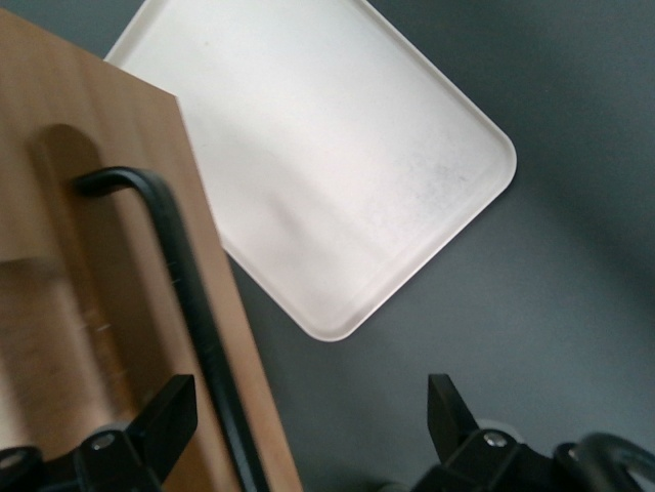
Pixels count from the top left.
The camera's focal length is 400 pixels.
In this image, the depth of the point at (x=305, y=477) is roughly 17.4in.
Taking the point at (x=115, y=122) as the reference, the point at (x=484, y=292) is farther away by 8.1in.
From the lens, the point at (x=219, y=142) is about 16.0in away.
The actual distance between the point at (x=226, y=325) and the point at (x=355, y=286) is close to 8.0in.
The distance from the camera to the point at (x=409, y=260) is 15.3in.
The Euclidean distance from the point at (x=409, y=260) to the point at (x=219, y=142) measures 9.0in.
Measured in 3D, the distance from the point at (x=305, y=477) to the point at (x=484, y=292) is 11.3in.
